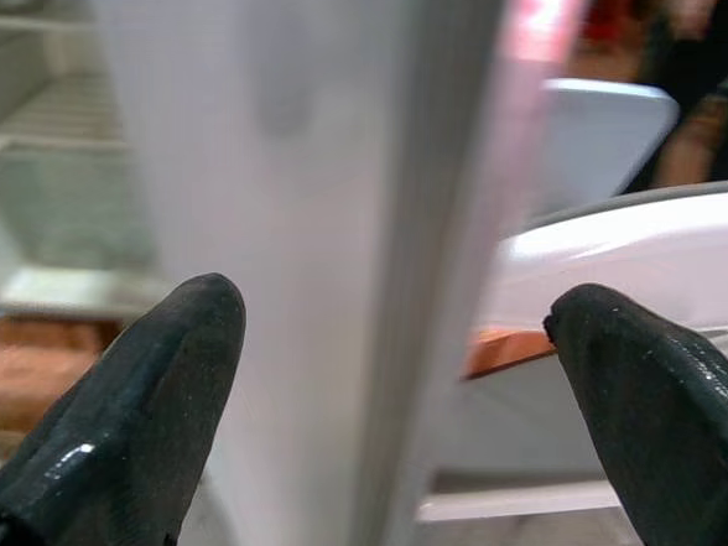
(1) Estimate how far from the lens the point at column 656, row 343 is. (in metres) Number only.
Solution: 0.073
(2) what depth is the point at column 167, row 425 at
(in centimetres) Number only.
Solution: 6.7
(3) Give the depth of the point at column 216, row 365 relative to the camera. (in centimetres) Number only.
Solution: 8.5
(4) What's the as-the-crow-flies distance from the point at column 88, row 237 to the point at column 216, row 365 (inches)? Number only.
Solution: 34.0
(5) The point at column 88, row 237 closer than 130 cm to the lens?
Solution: yes
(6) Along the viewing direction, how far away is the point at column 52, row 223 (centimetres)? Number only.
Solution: 81.5
